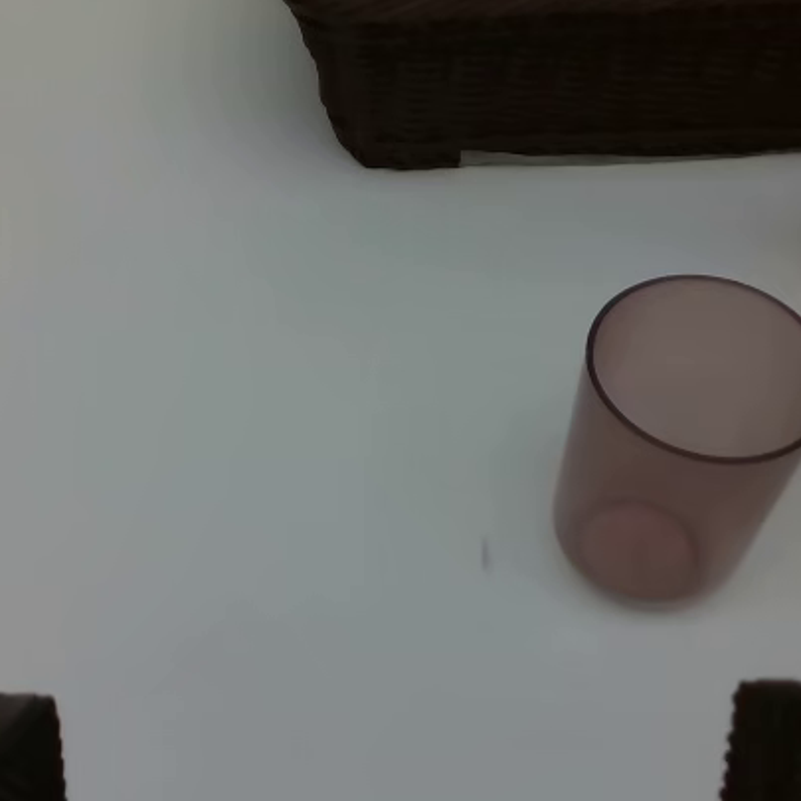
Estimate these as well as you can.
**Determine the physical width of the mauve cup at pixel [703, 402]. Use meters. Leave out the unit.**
0.065

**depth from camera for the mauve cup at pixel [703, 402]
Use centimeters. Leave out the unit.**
37.7

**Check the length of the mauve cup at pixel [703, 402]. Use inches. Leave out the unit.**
4.2

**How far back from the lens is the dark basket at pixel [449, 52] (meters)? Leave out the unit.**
0.467

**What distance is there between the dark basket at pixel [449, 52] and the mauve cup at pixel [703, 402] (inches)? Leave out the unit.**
7.1

